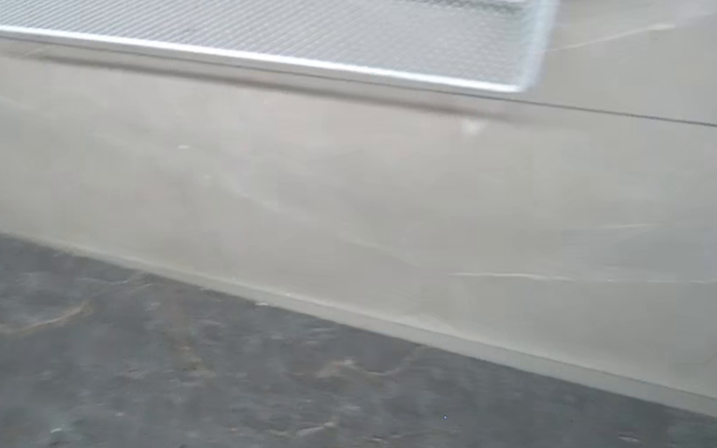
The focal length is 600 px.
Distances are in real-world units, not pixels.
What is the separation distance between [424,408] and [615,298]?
0.582 feet

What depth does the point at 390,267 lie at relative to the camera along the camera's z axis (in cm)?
56.1

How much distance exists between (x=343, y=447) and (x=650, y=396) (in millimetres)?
275

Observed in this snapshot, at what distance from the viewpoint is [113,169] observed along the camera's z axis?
56.5 centimetres

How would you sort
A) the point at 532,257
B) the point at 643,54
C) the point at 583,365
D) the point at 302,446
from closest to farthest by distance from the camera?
1. the point at 643,54
2. the point at 302,446
3. the point at 532,257
4. the point at 583,365

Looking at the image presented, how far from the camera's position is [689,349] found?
1.797 feet

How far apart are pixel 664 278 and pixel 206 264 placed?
0.406m

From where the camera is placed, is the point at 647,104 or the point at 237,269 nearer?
the point at 647,104

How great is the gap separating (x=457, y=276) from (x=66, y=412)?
1.188ft

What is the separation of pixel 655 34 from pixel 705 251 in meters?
0.169

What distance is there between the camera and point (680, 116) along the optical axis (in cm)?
44.4

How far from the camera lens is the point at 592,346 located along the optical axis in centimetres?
56.5

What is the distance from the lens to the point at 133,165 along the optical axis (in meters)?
0.556

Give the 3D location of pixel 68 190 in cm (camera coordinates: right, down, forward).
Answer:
(-30.9, -3.3, 59.0)

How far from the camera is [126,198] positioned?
581 millimetres

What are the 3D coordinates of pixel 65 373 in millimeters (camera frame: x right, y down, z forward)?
(-273, 130, 509)

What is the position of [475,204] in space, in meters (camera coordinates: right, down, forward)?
(0.088, -0.013, 0.509)

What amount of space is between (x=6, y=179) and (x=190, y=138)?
0.809 feet

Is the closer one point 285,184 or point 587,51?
point 587,51

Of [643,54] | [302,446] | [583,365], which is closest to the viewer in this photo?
[643,54]

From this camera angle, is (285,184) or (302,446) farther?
(285,184)

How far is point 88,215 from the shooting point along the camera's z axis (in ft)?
1.983

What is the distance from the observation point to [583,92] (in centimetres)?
44.5
